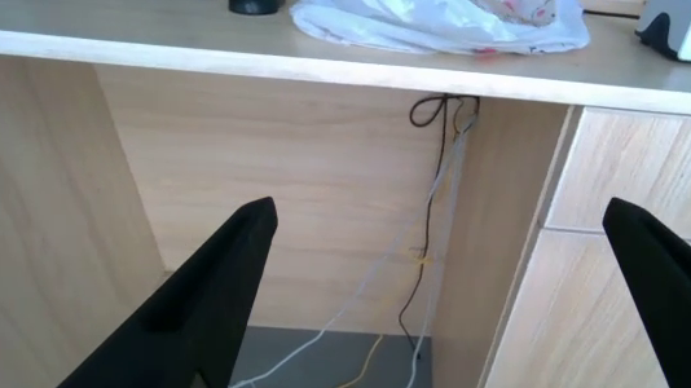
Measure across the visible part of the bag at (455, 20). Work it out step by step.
True size ≈ 26.2 cm
Opposite edges: (294, 20), (582, 20)
Apparent size = 582 − 294 = 288 px
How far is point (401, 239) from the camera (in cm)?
98.6
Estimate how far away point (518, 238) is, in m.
0.482
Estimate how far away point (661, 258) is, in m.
0.101
